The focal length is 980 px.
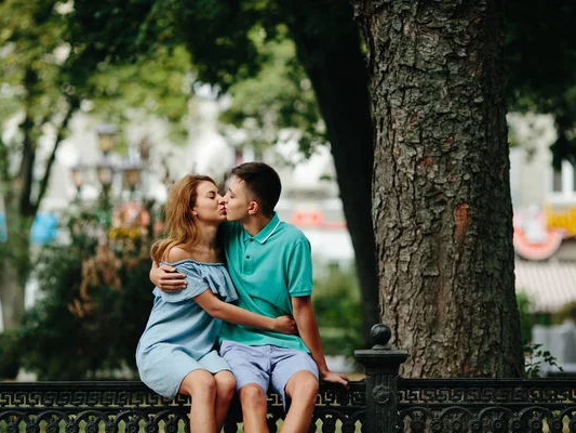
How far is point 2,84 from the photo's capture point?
20127mm

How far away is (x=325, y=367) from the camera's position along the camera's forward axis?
480 centimetres

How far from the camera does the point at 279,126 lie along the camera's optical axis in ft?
53.1

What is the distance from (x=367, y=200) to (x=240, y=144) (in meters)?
13.9

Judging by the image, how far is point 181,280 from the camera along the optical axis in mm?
4693

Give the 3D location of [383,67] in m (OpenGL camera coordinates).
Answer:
(0.53, 0.82, -5.42)

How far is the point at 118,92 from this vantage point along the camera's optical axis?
19.5 meters

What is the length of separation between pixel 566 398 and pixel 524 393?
0.21 metres

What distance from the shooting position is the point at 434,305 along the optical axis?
5.26 m

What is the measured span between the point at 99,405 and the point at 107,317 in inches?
339

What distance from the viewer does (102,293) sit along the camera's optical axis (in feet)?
43.8

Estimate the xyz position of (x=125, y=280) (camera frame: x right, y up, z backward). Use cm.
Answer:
(-224, -89, -1354)

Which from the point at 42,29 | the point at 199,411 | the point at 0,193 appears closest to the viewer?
the point at 199,411

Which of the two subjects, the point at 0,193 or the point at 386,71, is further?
the point at 0,193

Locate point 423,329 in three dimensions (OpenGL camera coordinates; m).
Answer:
(0.73, -0.61, -5.29)

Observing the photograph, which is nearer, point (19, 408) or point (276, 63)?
point (19, 408)

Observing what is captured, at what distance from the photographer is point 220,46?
1141cm

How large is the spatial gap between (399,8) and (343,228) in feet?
91.9

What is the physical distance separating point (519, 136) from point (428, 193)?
18483 mm

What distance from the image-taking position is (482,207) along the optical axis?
5.27m

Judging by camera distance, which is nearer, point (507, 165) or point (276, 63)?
point (507, 165)

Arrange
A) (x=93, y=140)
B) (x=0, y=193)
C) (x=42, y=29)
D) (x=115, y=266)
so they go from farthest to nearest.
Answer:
(x=93, y=140)
(x=0, y=193)
(x=42, y=29)
(x=115, y=266)

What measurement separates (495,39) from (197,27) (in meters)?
5.55
